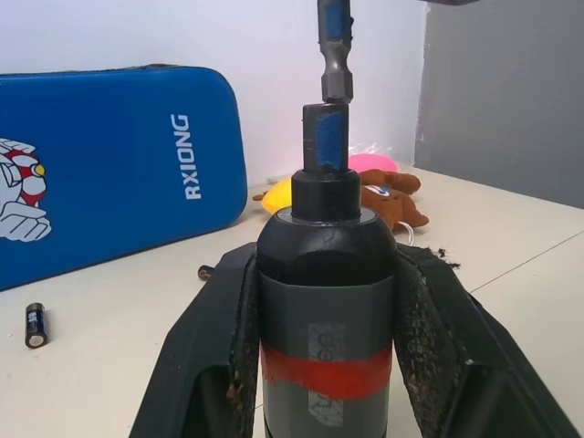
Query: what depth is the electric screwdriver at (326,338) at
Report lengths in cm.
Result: 8.0
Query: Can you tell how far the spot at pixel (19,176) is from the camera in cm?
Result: 32.9
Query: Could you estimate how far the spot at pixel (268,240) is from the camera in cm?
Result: 8.5
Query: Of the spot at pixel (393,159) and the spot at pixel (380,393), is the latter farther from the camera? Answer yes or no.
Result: no
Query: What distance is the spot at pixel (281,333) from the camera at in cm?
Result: 8.4
